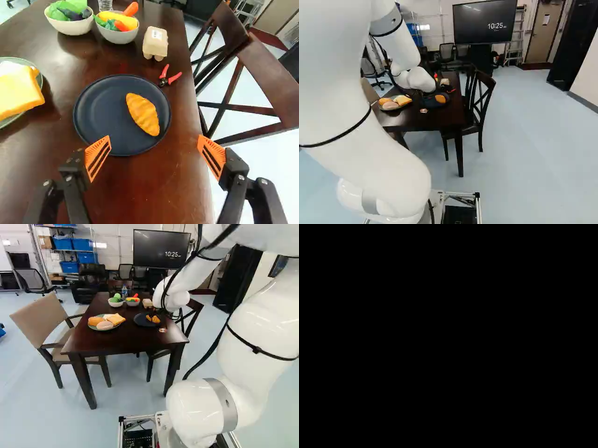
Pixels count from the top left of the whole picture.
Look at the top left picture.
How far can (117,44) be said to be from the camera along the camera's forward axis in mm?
470

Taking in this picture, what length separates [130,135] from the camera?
292 millimetres

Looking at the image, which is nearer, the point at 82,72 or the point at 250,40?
the point at 82,72

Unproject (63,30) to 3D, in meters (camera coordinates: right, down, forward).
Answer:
(-0.334, -0.315, 0.399)

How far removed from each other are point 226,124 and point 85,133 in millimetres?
1351

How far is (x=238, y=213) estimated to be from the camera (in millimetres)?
77

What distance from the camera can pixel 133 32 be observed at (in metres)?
0.43

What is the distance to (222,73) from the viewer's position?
1682 millimetres

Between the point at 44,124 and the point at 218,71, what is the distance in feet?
2.33

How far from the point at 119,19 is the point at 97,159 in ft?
1.69

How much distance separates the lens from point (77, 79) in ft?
1.15

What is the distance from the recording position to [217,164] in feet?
0.41

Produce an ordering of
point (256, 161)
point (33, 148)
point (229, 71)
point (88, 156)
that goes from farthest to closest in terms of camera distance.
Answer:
point (229, 71) → point (256, 161) → point (33, 148) → point (88, 156)

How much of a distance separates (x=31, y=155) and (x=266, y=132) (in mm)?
658

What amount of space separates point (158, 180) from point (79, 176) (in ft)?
0.63

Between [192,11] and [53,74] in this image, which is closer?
[53,74]

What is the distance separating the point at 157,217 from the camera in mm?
224

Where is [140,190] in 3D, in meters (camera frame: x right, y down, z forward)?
(-0.028, 0.163, 0.241)

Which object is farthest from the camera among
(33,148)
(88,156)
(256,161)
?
(256,161)

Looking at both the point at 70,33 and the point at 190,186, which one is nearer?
the point at 190,186

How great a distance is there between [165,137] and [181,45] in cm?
50.3

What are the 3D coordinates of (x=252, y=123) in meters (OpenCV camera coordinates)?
(1.181, 0.092, 1.302)

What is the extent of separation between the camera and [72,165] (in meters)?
0.11
